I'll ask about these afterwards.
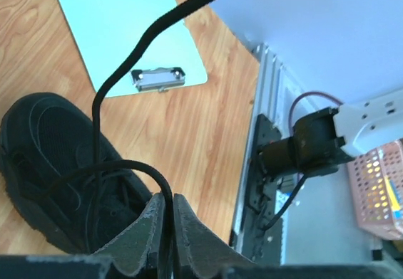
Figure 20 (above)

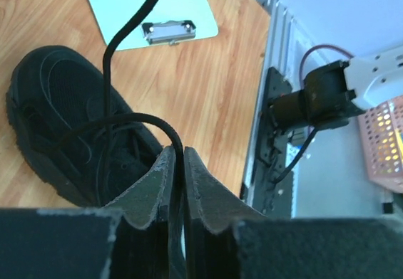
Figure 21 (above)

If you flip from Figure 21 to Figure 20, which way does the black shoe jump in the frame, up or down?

down

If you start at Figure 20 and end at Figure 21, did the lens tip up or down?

down

